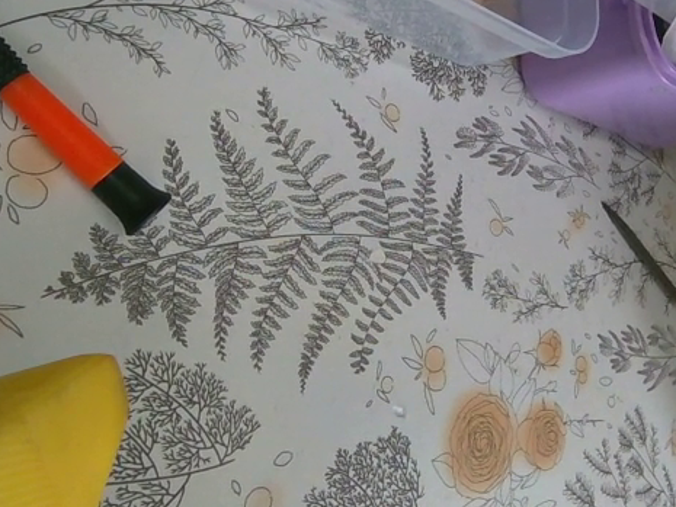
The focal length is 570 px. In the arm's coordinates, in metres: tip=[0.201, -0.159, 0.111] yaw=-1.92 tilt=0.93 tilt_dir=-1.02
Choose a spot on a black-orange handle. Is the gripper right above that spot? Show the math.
Black-orange handle: at (35, 99)
Spot straight below the gripper: (195, 345)
Offset right in the image ≈ -0.050 m
Offset up in the image ≈ 0.064 m
Image right, in the arm's axes = (cos(yaw), sin(yaw)) = (cos(-1.92), sin(-1.92)) = (-0.342, -0.940)
Image up, in the arm's axes = (-sin(yaw), cos(yaw)) = (0.940, -0.342)
Move = offset right × image right + offset up × image up = -0.050 × (-0.342, -0.940) + 0.064 × (0.940, -0.342) = (0.077, 0.025) m
New position = tip + move = (0.201, -0.159) + (0.077, 0.025) = (0.278, -0.134) m
Length of the move = √(0.077² + 0.025²) = 0.081 m
Lined up (within 0.02 m)? 0.081 ≥ 0.02, so no
